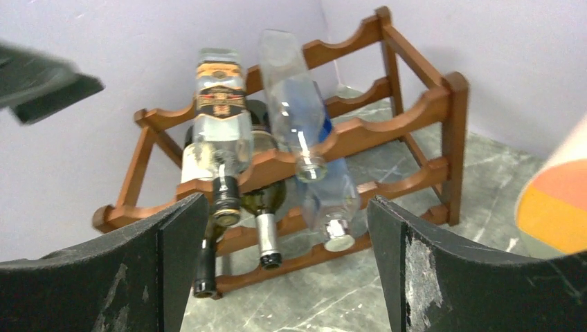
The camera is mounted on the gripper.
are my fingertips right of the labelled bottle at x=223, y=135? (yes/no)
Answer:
Yes
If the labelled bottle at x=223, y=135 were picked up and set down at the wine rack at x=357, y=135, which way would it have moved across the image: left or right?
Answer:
right
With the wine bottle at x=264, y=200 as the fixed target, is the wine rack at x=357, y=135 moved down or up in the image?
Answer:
down
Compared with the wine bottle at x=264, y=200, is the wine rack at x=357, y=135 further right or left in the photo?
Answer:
right
